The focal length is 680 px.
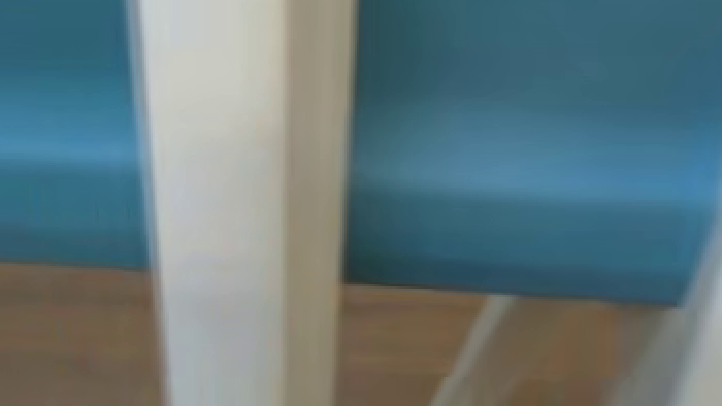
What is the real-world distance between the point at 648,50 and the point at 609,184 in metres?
0.021

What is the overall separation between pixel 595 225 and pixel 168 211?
6.8 cm

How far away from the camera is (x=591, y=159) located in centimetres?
11.1

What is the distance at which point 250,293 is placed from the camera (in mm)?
89

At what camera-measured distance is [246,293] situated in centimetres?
8.9

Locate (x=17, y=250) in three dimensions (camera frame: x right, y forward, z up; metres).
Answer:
(-0.058, 0.109, -0.008)

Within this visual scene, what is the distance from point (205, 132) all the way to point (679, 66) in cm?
7.2

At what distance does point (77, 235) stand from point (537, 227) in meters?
0.076

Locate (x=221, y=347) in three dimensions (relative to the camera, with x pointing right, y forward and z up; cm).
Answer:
(-1.9, 9.1, -2.0)

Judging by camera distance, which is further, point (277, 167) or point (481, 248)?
point (481, 248)

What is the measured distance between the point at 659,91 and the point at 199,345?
7.8 cm

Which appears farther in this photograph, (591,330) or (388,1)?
(591,330)

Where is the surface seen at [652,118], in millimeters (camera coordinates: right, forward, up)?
(45, 109, 13)

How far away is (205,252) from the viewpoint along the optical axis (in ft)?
0.284

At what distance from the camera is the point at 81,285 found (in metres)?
0.390

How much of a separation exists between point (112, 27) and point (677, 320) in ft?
0.337

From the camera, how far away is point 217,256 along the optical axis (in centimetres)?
8.7

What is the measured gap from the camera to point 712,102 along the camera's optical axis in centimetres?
10.8

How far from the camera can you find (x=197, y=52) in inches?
3.05

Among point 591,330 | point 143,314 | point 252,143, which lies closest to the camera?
point 252,143

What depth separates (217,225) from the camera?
85 millimetres

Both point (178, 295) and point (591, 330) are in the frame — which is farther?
point (591, 330)

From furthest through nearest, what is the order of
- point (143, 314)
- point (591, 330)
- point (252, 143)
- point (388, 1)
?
point (591, 330) > point (143, 314) > point (388, 1) > point (252, 143)
